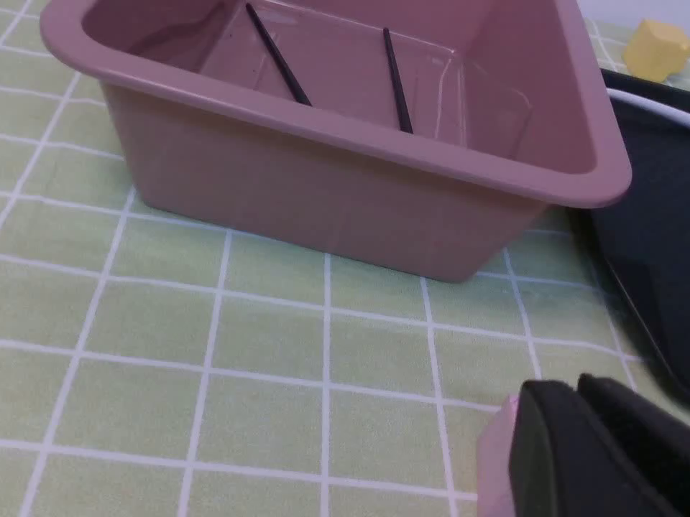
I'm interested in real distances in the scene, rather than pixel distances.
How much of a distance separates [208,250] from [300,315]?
2.07 inches

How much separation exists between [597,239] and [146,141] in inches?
8.65

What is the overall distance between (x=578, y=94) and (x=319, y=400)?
0.18 meters

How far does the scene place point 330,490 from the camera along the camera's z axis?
0.748 feet

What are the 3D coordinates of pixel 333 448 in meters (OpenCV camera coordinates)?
(-0.004, 0.070, 0.239)

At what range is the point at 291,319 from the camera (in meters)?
0.28

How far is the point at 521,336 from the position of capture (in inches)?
11.93

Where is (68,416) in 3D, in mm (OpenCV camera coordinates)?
(-96, 55, 222)

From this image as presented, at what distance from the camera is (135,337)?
0.25 meters

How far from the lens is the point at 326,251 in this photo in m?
0.31

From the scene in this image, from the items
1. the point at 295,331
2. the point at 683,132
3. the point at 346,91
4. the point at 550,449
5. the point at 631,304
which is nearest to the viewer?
the point at 550,449

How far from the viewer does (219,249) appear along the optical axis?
0.964ft

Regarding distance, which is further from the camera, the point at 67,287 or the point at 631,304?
the point at 631,304

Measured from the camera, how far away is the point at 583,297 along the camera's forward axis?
1.092 ft

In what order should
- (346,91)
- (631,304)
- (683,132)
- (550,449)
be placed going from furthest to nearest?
(683,132), (346,91), (631,304), (550,449)

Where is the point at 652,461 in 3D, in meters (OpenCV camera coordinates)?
(0.043, 0.028, 0.093)

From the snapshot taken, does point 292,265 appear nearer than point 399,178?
No

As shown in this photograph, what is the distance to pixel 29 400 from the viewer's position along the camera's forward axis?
22.3 cm

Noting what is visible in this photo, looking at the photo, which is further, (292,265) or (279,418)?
(292,265)

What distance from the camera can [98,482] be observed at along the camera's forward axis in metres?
0.21

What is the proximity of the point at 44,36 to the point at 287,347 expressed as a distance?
0.14m

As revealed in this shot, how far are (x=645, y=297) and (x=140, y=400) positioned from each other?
0.23 metres

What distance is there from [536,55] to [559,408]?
0.30 meters
